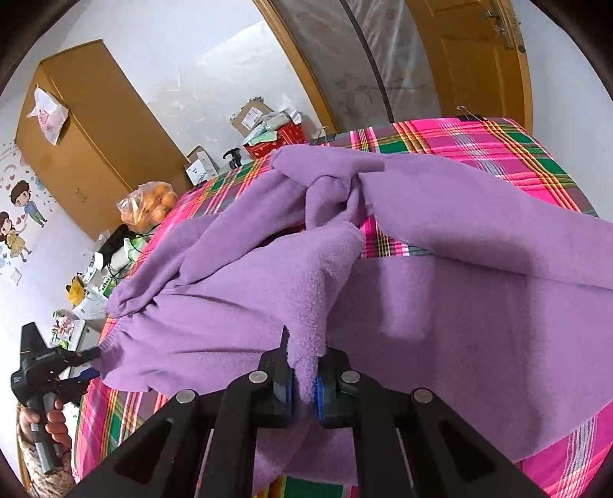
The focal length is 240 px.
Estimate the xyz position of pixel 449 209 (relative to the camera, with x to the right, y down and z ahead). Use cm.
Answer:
(10.7, -4.4, 14.6)

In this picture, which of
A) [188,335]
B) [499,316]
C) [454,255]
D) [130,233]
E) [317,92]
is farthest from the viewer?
[317,92]

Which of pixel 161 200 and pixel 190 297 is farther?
pixel 161 200

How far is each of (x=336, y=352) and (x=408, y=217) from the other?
4.50 inches

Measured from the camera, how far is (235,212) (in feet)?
0.705

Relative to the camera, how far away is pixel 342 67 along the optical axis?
42.09 inches

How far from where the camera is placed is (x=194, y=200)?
0.463 meters

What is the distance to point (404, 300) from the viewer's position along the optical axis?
14.4cm

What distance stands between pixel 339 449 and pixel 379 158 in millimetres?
228

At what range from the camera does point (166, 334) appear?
20.5cm

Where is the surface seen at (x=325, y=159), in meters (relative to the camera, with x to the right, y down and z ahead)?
(0.019, -0.096, 0.192)

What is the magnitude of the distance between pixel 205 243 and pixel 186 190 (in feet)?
4.629

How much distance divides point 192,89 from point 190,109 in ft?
0.471

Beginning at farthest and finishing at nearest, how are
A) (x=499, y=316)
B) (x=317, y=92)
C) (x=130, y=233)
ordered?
(x=317, y=92) > (x=130, y=233) > (x=499, y=316)

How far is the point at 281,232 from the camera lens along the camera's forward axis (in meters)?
0.217

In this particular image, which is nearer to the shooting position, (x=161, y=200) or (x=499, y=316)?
(x=499, y=316)

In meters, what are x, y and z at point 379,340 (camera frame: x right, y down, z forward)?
(0.046, 0.045, 0.136)

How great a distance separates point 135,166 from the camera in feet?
3.199

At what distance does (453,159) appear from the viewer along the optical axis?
0.206 m

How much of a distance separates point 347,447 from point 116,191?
1.429m

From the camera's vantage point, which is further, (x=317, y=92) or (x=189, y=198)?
(x=317, y=92)

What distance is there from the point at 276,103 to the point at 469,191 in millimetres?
1318

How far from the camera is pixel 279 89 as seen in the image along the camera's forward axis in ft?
3.344
